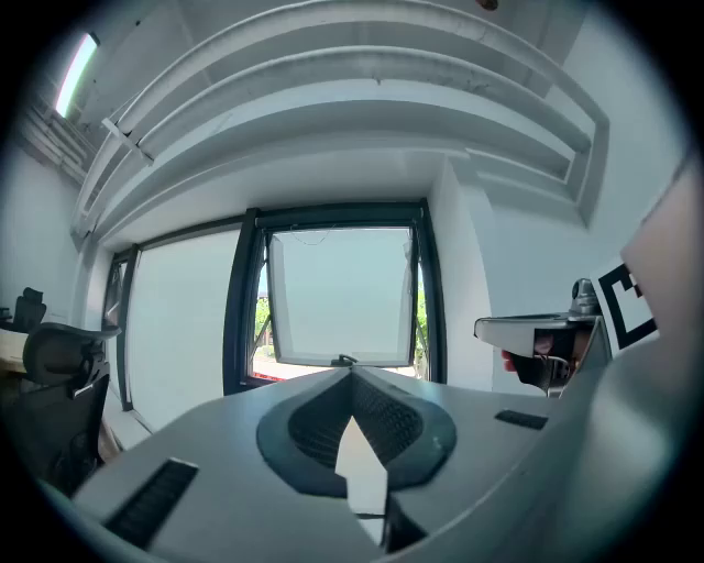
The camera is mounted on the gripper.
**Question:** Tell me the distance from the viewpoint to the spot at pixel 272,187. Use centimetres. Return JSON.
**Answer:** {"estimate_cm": 66}

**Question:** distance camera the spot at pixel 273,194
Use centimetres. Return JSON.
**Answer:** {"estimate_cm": 70}

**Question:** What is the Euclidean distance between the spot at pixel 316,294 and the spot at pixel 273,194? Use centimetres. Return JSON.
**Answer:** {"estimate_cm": 56}

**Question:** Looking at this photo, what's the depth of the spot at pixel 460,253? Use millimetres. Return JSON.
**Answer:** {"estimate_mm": 498}

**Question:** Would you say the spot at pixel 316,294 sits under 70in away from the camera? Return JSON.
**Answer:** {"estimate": true}

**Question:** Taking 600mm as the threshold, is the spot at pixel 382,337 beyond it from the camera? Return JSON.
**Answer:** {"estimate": true}

